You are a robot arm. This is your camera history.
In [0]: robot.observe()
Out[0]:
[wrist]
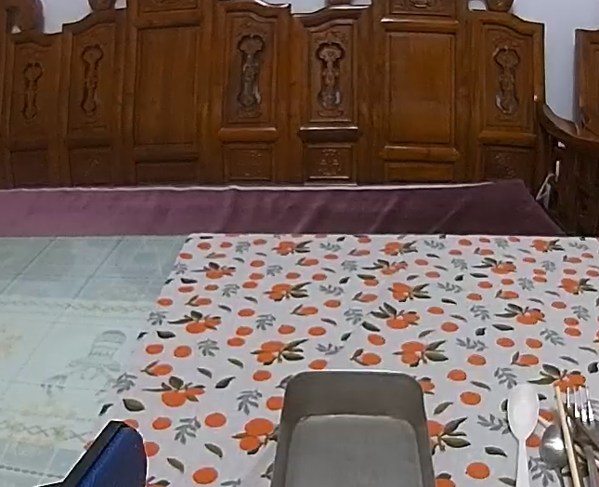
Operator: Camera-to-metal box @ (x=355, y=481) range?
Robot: 45.2cm
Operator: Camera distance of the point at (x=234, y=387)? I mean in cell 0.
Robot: 58.5cm
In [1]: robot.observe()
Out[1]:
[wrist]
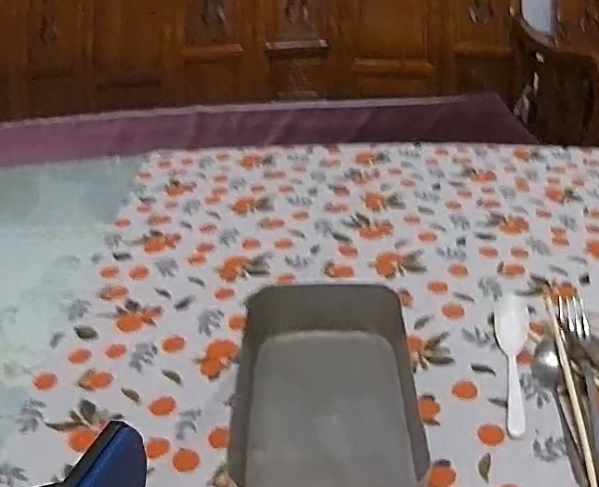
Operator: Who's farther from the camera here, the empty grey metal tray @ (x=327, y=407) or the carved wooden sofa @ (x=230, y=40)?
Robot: the carved wooden sofa
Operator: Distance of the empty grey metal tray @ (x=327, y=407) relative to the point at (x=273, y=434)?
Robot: 4.8cm
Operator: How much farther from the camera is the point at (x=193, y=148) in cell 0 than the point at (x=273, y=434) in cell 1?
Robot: 117.3cm
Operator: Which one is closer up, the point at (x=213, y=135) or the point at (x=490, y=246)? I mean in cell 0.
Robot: the point at (x=490, y=246)
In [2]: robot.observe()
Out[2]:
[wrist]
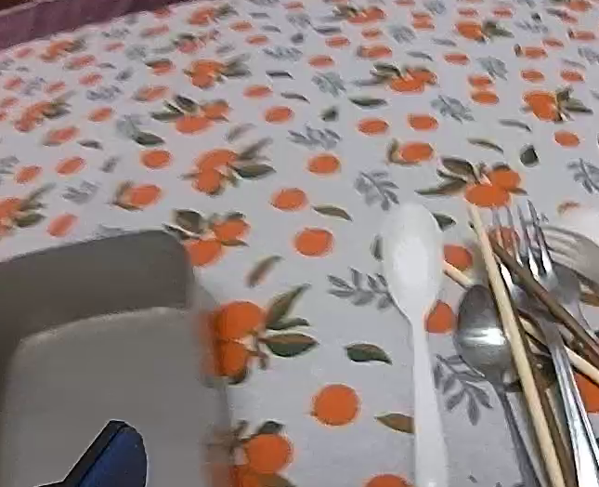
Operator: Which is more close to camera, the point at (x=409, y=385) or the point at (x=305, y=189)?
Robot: the point at (x=409, y=385)
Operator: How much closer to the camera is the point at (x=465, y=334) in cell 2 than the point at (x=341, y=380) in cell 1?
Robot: 19.0cm
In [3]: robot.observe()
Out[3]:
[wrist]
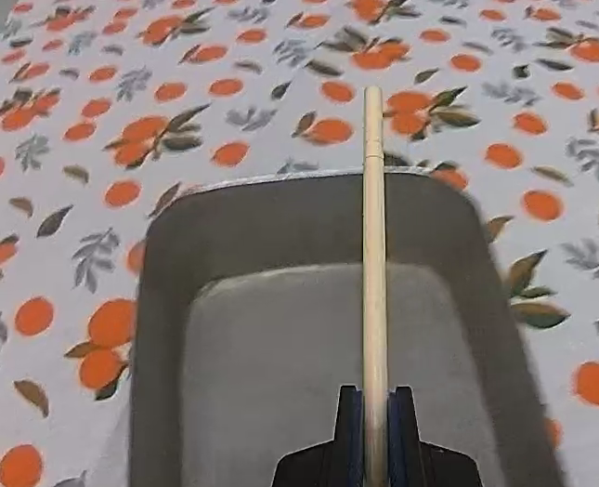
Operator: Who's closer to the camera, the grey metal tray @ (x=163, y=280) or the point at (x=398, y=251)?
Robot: the grey metal tray @ (x=163, y=280)
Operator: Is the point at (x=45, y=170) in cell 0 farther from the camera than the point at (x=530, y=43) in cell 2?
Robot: yes
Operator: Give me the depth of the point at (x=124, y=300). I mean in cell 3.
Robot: 25.1cm
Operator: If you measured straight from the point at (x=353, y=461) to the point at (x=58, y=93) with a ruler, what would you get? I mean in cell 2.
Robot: 43.0cm
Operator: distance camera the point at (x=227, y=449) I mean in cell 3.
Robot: 20.0cm
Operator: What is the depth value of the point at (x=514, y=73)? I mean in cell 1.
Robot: 137.8cm
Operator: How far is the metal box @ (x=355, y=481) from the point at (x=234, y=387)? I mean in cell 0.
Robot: 18.2cm
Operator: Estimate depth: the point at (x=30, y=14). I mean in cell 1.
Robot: 143.3cm
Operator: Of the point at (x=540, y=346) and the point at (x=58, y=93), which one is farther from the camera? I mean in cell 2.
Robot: the point at (x=58, y=93)
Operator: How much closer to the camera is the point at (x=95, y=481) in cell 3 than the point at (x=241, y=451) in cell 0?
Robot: 29.8cm
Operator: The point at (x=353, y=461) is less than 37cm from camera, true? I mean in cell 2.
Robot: yes
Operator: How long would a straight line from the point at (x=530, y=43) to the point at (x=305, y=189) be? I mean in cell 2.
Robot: 28.9cm
